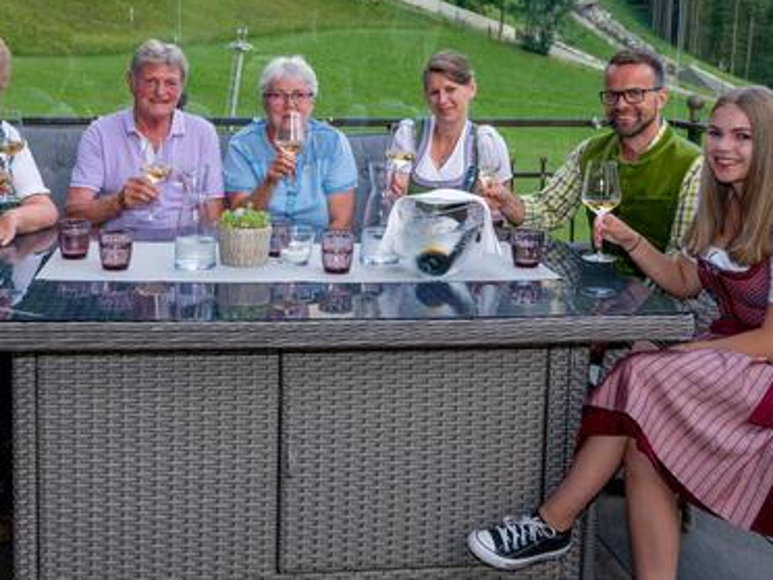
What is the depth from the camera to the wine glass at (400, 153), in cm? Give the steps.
Edge pixels: (406, 118), (397, 197)
Actual size across the line of sight ≈ 20.5 cm
Size in the image = √((406 − 397)² + (197 − 118)²) = 80 px
Focal length ≈ 990 px
Distance from the camera = focal length × actual size ÷ size in the image = 990 × 20.5 ÷ 80 = 253.7 cm
